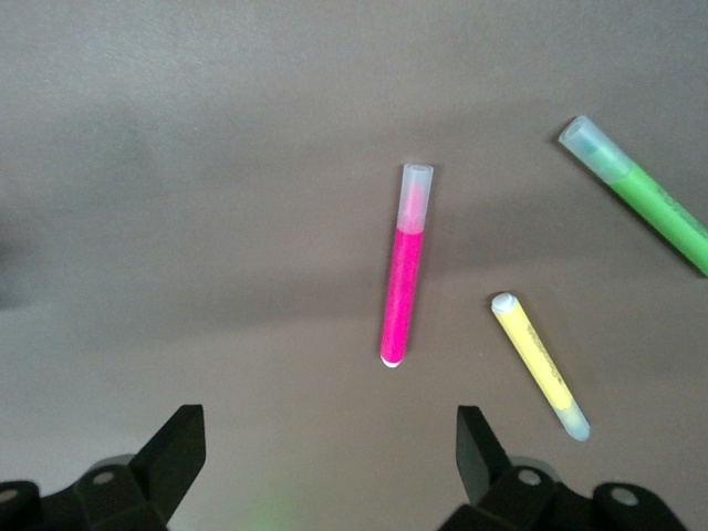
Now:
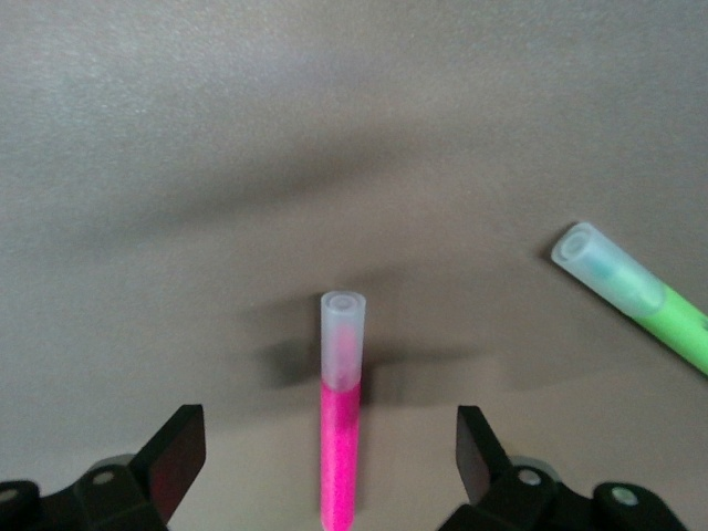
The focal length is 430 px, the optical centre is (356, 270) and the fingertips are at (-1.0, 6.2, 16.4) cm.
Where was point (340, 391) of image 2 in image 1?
[410, 232]
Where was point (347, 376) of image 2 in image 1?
[417, 222]
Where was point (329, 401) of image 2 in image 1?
[401, 239]
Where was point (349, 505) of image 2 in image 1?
[405, 334]
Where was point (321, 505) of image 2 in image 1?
[382, 338]
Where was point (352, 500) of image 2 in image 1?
[406, 335]
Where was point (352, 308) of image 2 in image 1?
[425, 170]
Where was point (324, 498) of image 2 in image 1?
[386, 330]
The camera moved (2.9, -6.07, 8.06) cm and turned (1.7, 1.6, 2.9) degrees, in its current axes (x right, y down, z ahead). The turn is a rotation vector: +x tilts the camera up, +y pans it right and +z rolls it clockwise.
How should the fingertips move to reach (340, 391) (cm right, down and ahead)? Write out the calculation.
Match in image 1: (410, 232)
Lens distortion: small
Corrected for the turn = (410, 232) rotated by (-1.7, -1.6, -2.9) degrees = (396, 243)
Parallax in y = 243 − 391 = -148 px
Pixels from centre = 243 − 270 = -27 px
Depth = (focal length × move down − pixels from centre × move ahead) ÷ parallax = (430 × (-6.07) − (-27) × 8.06) ÷ (-148) = (-2610.1 − (-217.62)) ÷ (-148) = -2392.48 ÷ (-148) = 16.2 cm
Right of the camera = (x − centre x) × depth ÷ focal length = (340 − 356) × 16.2 ÷ 430 = -0.6 cm
Down from the camera = (y − centre y) × depth ÷ focal length = (391 − 270) × 16.2 ÷ 430 = 4.6 cm
Offset = (right, down, depth) − fingertips = (-0.6, 4.6, 16.2) − (-1.0, 6.2, 16.4) = (0.4, -1.6, -0.2) cm
Is that point where the fingertips would close? maybe
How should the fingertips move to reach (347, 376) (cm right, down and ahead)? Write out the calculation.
Match in image 1: (417, 222)
Lens distortion: small
Corrected for the turn = (417, 222) rotated by (-1.7, -1.6, -2.9) degrees = (402, 232)
Parallax in y = 232 − 376 = -144 px
Pixels from centre = 232 − 270 = -38 px
Depth = (focal length × move down − pixels from centre × move ahead) ÷ parallax = (430 × (-6.07) − (-38) × 8.06) ÷ (-144) = (-2610.1 − (-306.28)) ÷ (-144) = -2303.82 ÷ (-144) = 16.0 cm
Right of the camera = (x − centre x) × depth ÷ focal length = (347 − 356) × 16.0 ÷ 430 = -0.3 cm
Down from the camera = (y − centre y) × depth ÷ focal length = (376 − 270) × 16.0 ÷ 430 = 3.9 cm
Offset = (right, down, depth) − fingertips = (-0.3, 3.9, 16.0) − (-1.0, 6.2, 16.4) = (0.7, -2.3, -0.4) cm
Is that point where the fingertips would close? no
